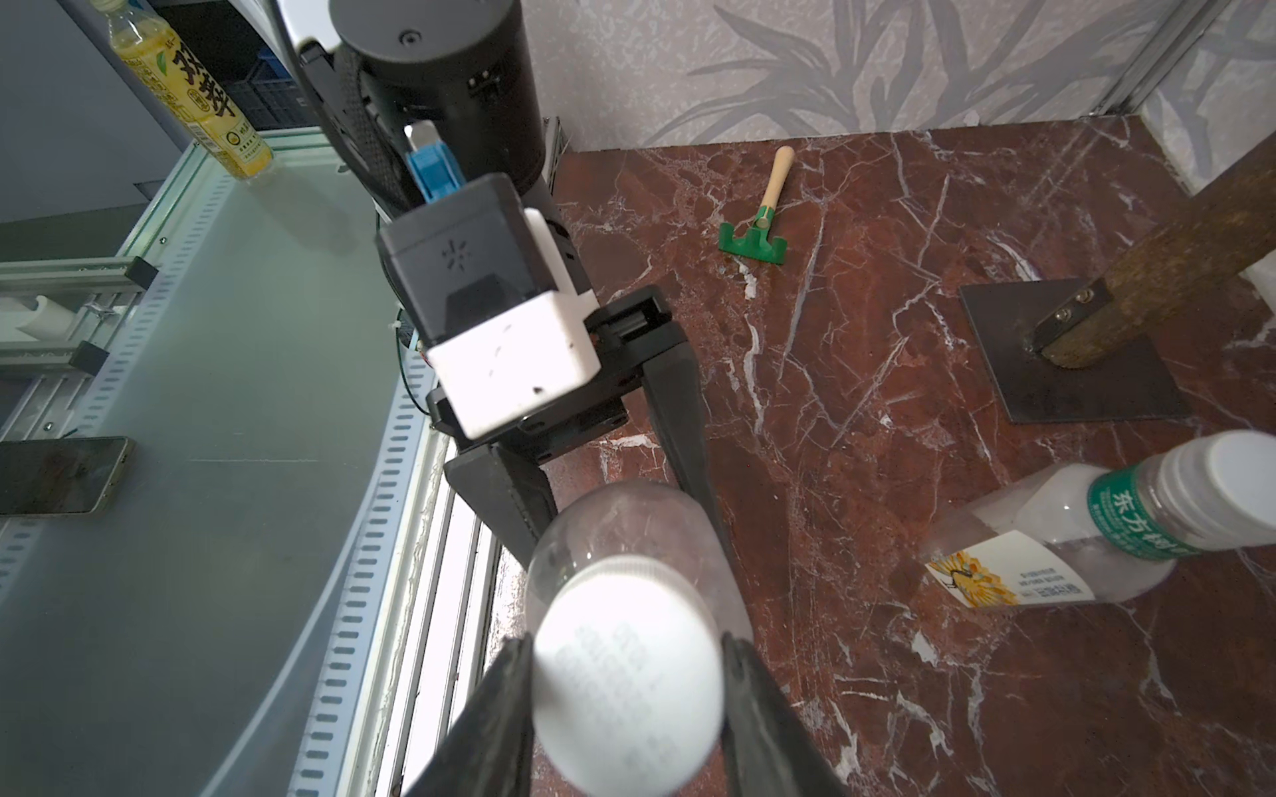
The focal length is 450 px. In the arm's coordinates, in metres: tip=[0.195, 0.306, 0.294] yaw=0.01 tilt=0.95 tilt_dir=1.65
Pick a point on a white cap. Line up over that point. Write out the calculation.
White cap: at (627, 654)
Where the gripper would land: (626, 658)
Gap right in the picture ≈ 0.001 m
Gap up in the picture ≈ 0.001 m
Picture right, in the arm's axes = (cos(yaw), sin(yaw)) = (cos(0.01), sin(0.01)) = (1.000, 0.010)
Picture up, in the arm's axes = (-sin(yaw), cos(yaw)) = (-0.010, 1.000)
Move = gap right · picture right + gap up · picture up = 0.001 · (1.000, 0.010) + 0.001 · (-0.010, 1.000) = (0.001, 0.001) m
Target = tip + move = (0.195, 0.306) + (0.001, 0.001) = (0.196, 0.307) m
Distance to move = √(0.001² + 0.001²) = 0.001 m
Already lined up (within 0.02 m)? 0.001 < 0.02, so yes
